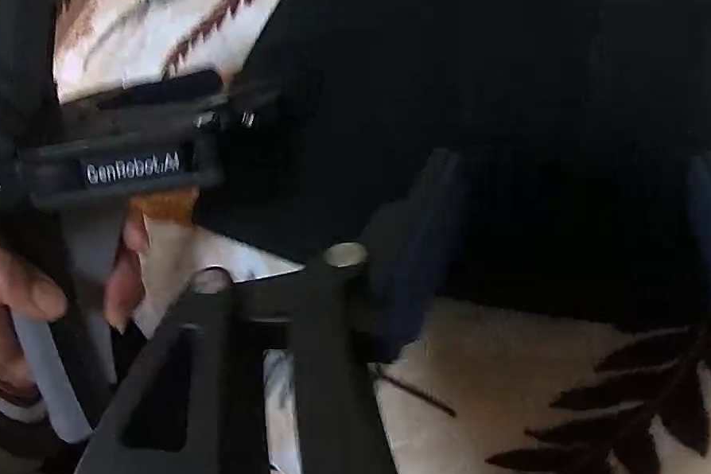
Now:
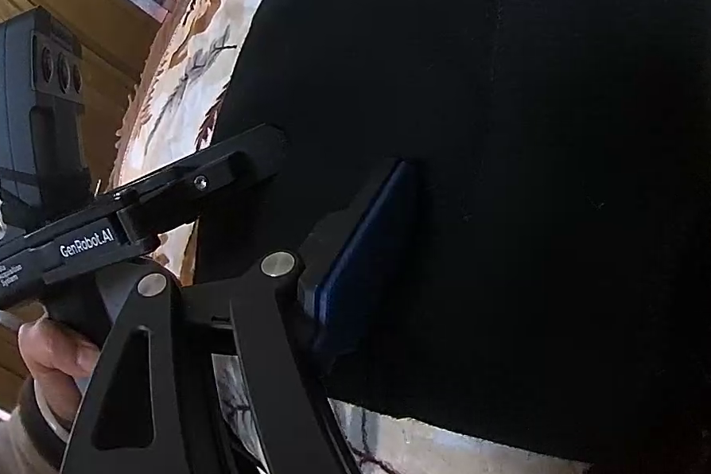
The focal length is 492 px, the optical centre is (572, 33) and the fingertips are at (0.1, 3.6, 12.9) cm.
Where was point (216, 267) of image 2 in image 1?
[233, 213]
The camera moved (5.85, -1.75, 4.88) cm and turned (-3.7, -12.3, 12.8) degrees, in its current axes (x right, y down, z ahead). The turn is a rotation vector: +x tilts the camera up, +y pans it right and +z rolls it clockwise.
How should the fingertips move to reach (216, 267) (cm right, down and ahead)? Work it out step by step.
In image 1: (233, 213)
Lens distortion: too large to triangulate
Depth ≈ 14.7 cm
Right of the camera ≈ -14.9 cm
Down from the camera ≈ 9.8 cm
Offset = (right, down, depth) − fingertips = (-14.9, 9.8, 14.7) − (0.1, 3.6, 12.9) = (-15.0, 6.2, 1.8) cm
If I closed now, would that point be between the fingertips? no
